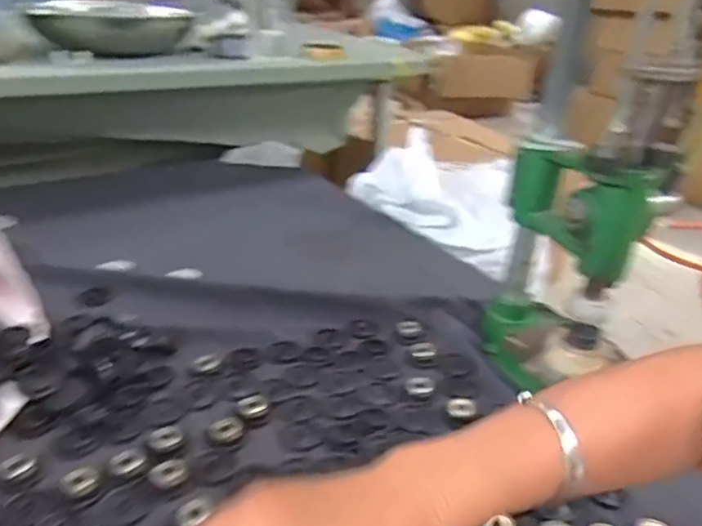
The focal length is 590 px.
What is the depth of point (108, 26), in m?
0.94
